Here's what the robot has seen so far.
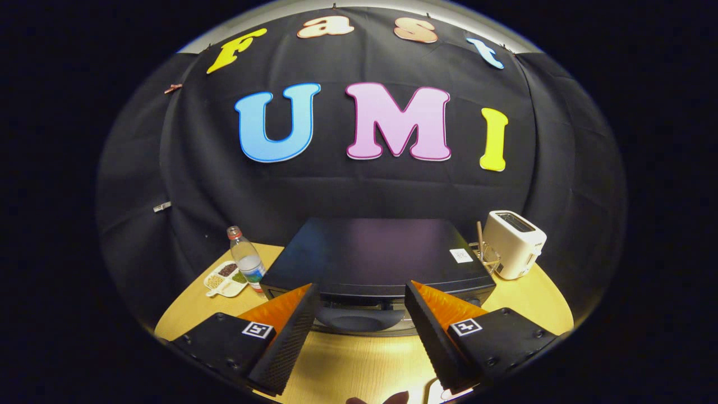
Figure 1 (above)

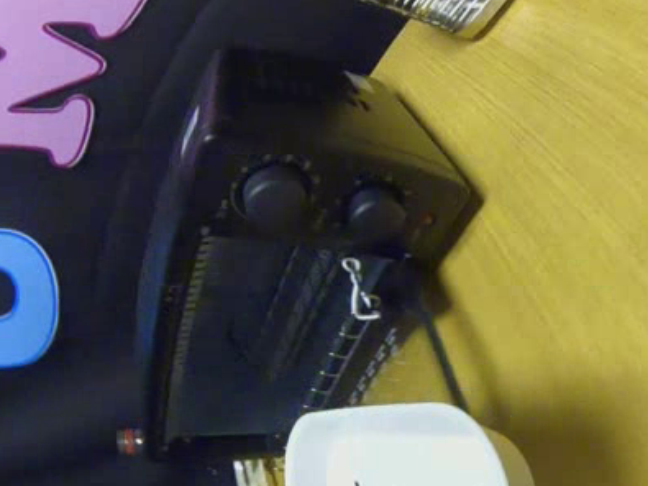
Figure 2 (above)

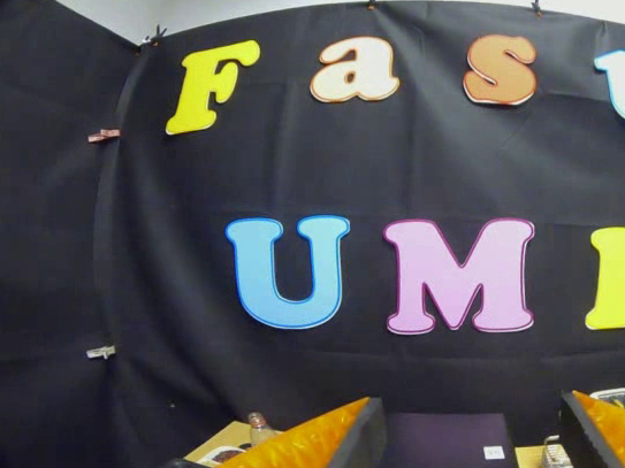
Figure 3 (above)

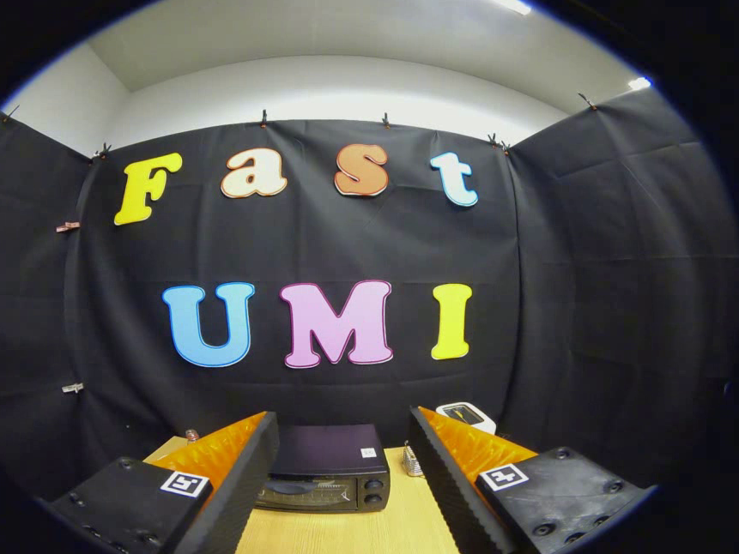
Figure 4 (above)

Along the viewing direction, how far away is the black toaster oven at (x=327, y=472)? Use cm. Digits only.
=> 41.9
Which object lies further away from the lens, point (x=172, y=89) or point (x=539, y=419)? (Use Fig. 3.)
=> point (x=172, y=89)
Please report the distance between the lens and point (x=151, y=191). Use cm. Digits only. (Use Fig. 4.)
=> 83.3
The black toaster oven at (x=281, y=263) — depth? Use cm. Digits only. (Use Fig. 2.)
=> 36.0
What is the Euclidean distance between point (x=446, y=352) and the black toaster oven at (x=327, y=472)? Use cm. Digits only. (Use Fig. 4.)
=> 69.7
